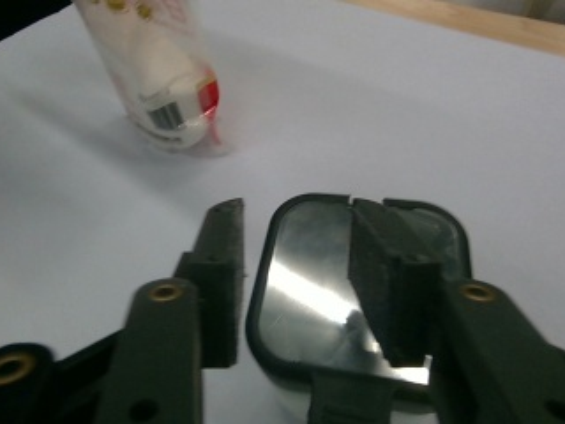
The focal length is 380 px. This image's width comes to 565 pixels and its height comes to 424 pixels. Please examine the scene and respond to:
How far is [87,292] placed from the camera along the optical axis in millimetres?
238

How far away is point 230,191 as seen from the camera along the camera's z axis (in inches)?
10.92

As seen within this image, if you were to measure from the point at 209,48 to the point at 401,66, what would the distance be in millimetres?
199

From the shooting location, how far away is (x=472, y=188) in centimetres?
25.6

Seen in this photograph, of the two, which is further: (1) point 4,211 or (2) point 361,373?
(1) point 4,211

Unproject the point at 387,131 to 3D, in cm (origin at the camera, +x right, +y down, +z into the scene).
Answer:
(8.0, -6.2, 29.8)

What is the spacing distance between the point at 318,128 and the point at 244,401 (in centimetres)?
20.7

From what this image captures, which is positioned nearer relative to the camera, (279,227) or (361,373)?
(361,373)

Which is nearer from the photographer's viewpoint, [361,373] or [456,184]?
[361,373]

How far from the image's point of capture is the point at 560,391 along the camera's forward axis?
5.1cm

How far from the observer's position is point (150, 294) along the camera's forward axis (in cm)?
7.0

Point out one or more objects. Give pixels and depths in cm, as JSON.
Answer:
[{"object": "container", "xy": [316, 283], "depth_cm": 13.7}]

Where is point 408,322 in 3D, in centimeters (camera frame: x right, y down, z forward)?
(2.5, 2.2, 7.7)

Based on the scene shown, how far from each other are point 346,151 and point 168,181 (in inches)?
5.40

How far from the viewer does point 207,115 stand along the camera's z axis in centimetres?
27.4

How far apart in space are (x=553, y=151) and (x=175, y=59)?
0.857ft

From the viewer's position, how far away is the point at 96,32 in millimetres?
242

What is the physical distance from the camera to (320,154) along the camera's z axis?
29.1 cm
